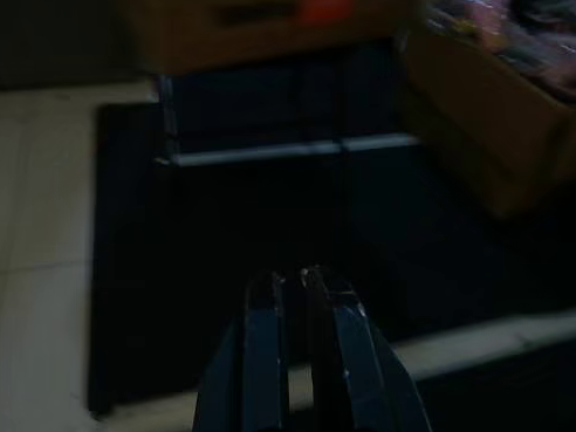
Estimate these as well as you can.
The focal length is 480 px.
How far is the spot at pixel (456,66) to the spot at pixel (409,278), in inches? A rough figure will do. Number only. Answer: 19
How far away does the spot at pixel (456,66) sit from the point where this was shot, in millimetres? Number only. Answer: 1051
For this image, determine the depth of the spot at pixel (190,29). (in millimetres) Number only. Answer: 688
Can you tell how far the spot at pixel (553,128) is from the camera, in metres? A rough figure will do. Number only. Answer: 0.90
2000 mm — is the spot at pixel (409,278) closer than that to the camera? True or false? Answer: True
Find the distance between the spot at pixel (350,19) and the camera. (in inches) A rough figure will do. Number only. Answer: 33
